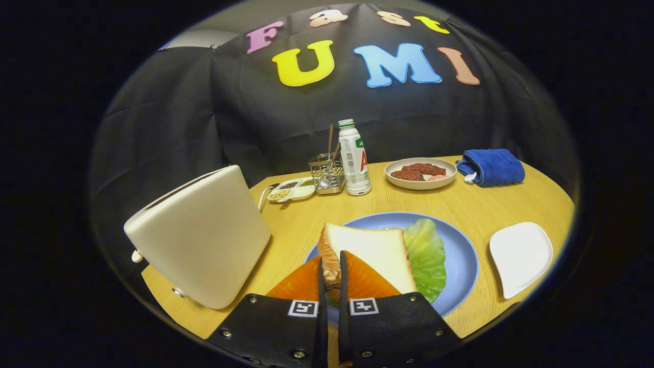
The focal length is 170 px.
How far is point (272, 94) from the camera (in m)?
0.635
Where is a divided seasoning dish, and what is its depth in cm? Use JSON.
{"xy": [296, 189], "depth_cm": 48.9}
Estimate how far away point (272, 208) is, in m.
0.432
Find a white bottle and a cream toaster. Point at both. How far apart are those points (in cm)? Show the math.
White bottle: pixel (353, 151), depth ~ 36.6 cm
Cream toaster: pixel (198, 233), depth ~ 13.2 cm
Difference across the image ~ 25.2 cm
Depth difference = 36.6 - 13.2 = 23.4 cm
Straight-line distance = sqrt(difference across the image**2 + depth difference**2) = sqrt(25.2**2 + 23.4**2) = 34.4 cm
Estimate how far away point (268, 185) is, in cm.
64.9
